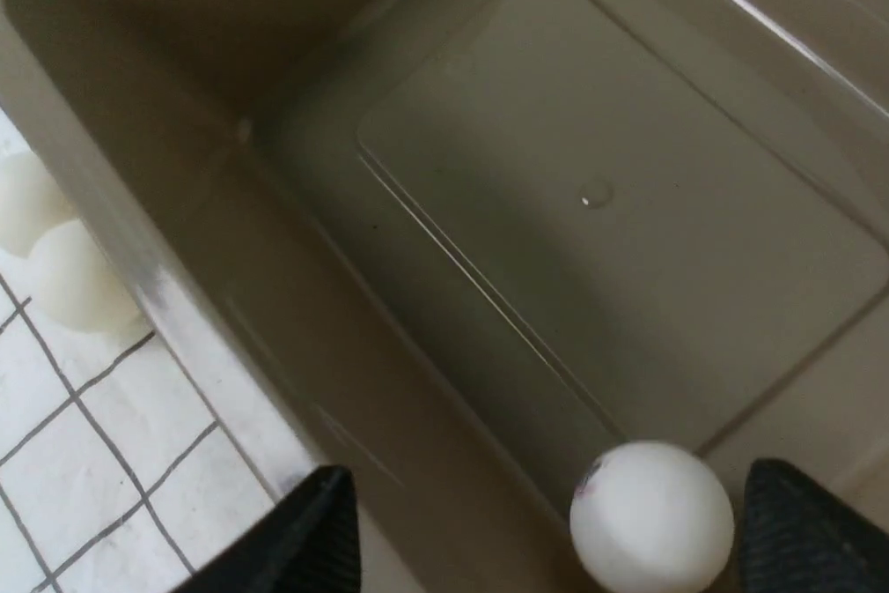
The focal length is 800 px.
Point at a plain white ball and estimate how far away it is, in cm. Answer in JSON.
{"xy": [650, 509], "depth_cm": 18.6}
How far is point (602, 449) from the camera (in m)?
0.24
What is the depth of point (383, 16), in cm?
31.1
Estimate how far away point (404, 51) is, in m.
0.30
